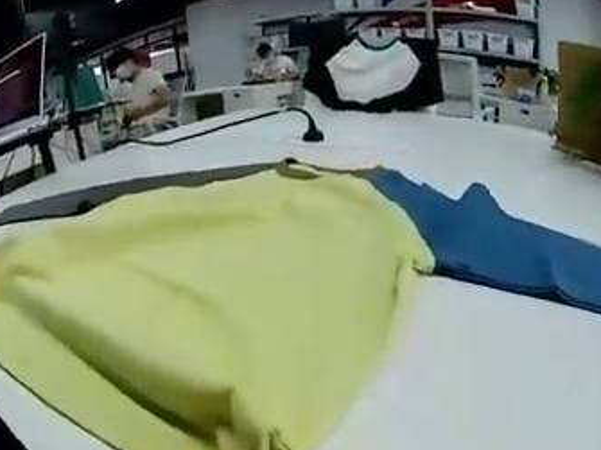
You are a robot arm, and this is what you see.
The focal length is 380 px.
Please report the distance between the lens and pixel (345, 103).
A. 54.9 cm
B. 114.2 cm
B.

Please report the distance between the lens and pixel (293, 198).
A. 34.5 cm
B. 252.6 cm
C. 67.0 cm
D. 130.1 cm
A.

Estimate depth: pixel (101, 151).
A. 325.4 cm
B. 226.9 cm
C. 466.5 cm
B.

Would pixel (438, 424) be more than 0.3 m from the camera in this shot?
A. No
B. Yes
A.

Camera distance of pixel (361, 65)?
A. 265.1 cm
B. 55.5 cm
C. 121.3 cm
C.

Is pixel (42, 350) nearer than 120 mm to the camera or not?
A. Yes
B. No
B.

